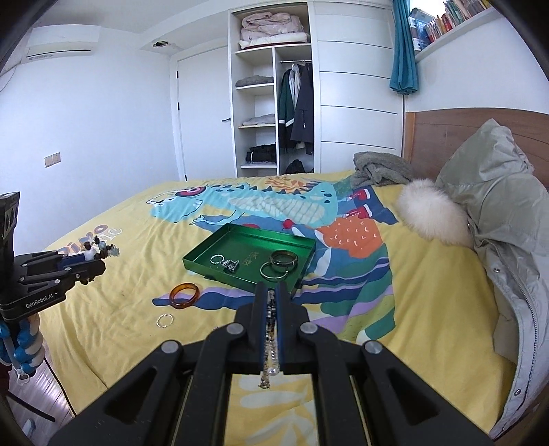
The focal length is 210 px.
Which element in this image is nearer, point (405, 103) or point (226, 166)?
point (405, 103)

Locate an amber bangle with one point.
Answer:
(184, 295)

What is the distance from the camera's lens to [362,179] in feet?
2.906

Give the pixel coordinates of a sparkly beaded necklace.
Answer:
(271, 338)

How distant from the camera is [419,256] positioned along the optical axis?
0.349 metres

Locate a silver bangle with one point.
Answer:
(273, 271)

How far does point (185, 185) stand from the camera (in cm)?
134.0

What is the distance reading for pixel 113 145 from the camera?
155.5 centimetres

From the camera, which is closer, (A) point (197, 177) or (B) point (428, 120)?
(B) point (428, 120)

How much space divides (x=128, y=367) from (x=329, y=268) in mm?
494

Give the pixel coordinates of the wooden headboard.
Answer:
[456, 134]

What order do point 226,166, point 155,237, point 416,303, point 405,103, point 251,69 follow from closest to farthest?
point 416,303, point 155,237, point 405,103, point 251,69, point 226,166

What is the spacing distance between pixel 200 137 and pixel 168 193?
4.994 ft

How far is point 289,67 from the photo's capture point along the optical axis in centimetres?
153.5

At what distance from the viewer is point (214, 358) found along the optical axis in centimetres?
6.0

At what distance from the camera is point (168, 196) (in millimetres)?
1126

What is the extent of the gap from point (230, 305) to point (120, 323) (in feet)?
0.882

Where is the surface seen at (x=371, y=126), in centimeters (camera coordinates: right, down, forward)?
(78.2, -82.2, 137.3)

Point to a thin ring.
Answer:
(165, 321)

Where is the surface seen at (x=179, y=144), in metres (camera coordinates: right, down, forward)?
(-1.235, -1.152, 2.456)

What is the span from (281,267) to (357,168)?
698 mm

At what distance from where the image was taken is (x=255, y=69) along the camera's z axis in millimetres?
1764

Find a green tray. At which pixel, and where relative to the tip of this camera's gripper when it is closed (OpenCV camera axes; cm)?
[220,240], offset (-16.3, -0.7, 52.1)
